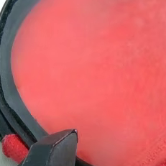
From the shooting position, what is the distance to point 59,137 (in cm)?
8.9

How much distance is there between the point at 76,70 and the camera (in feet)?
0.460

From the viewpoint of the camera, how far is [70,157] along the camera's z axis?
0.299 feet

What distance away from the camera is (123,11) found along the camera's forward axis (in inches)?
6.20

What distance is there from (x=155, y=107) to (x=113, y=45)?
0.042 metres

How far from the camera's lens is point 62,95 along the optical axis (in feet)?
0.434

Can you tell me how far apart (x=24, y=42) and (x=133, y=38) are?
5.7cm

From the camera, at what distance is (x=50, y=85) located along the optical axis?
137 mm

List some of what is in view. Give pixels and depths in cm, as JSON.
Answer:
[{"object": "table tennis paddle", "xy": [159, 50], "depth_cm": 13.5}]

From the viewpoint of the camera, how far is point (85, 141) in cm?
11.6

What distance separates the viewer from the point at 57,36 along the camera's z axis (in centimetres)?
15.6

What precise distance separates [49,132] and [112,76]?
3.9 centimetres

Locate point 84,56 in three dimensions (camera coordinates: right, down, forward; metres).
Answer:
(0.001, -0.013, 0.144)

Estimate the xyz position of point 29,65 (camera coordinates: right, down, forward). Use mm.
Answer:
(-26, -8, 147)
